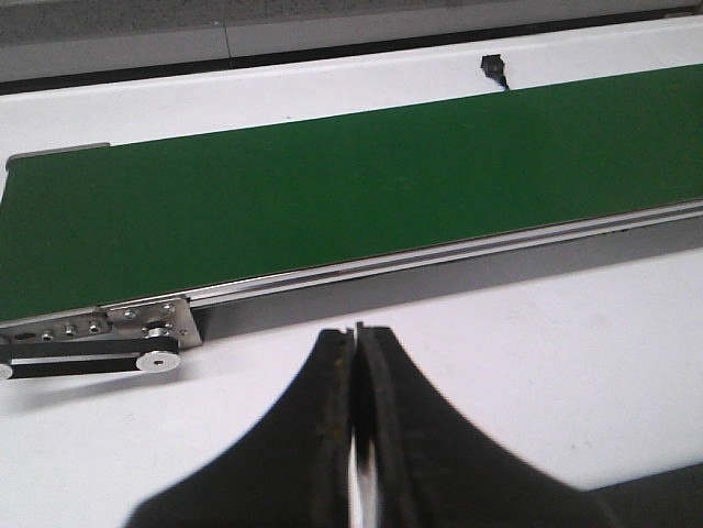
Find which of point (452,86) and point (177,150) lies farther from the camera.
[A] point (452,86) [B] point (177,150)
[A] point (452,86)
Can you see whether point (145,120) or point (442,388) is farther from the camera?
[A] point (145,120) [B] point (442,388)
[A] point (145,120)
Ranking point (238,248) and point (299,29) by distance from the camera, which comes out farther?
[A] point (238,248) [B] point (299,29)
[B] point (299,29)
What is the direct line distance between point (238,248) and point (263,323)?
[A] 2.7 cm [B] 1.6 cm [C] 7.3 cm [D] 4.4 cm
[C] 7.3 cm
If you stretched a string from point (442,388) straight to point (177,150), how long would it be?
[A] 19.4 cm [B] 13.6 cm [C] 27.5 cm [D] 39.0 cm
[C] 27.5 cm
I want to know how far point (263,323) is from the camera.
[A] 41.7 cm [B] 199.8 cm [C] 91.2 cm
[A] 41.7 cm
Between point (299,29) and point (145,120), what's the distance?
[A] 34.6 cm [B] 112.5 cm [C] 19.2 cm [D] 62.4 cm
[C] 19.2 cm
